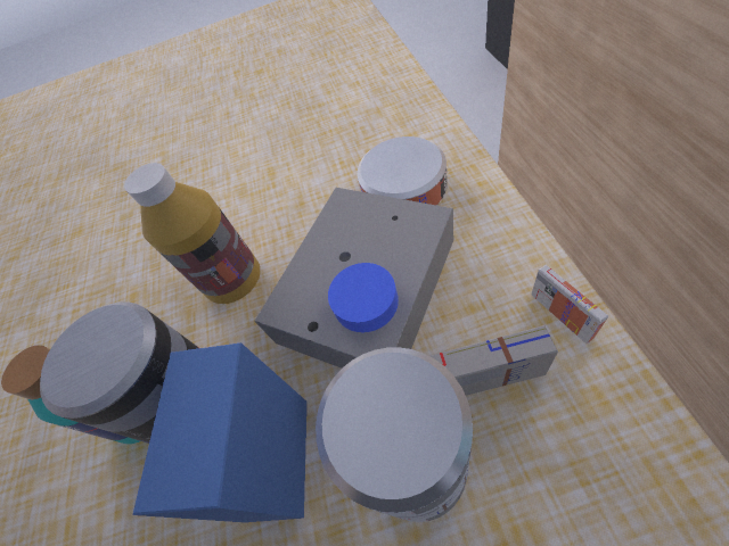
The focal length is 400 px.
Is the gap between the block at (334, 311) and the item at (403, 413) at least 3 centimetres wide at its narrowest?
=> no
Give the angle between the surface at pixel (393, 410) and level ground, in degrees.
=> roughly 0°
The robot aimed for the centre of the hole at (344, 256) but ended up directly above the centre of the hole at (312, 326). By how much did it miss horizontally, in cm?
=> roughly 6 centimetres
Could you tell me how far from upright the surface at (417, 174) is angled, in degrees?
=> roughly 90°
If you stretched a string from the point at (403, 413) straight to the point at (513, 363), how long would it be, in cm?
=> roughly 11 centimetres
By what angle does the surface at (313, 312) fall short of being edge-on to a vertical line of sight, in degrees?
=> roughly 90°
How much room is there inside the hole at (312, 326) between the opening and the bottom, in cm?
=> roughly 1 centimetre
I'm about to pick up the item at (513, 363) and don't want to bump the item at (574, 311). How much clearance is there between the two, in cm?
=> roughly 3 centimetres
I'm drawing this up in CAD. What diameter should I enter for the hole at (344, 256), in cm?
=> roughly 1 centimetre
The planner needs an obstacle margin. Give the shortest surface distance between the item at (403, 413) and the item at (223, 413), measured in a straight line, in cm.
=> roughly 4 centimetres
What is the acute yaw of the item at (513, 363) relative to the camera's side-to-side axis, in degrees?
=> roughly 11°
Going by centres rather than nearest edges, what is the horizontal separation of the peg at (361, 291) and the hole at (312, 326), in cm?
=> roughly 4 centimetres
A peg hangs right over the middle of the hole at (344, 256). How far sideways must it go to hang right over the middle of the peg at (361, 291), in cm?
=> roughly 5 centimetres
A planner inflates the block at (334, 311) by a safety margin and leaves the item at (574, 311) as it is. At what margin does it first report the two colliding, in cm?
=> roughly 7 centimetres
